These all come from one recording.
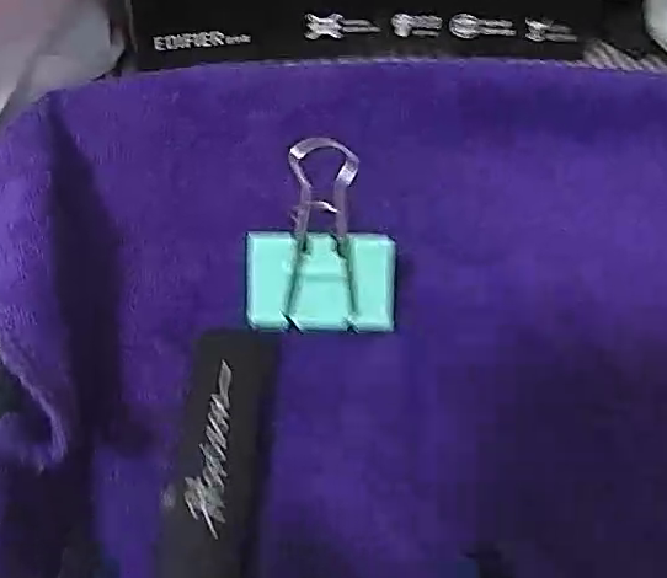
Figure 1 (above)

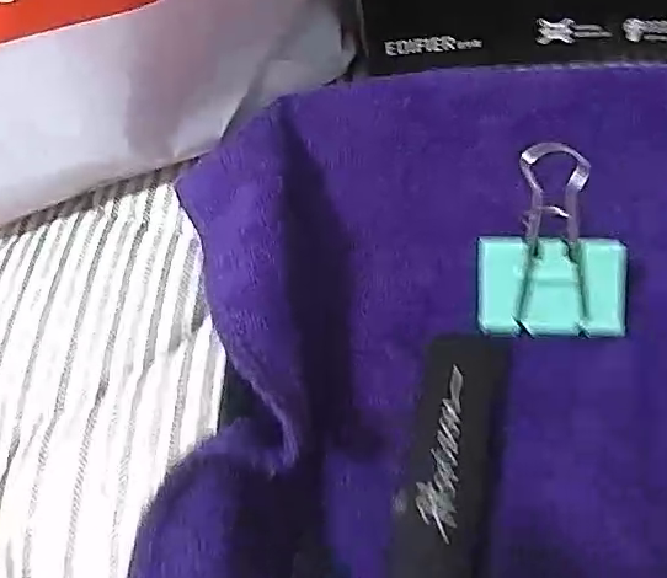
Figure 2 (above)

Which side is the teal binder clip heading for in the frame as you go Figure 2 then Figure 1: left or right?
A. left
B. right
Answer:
A.
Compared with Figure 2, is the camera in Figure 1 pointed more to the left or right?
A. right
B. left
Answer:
A.
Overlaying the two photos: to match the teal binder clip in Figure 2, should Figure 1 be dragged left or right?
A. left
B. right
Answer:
B.
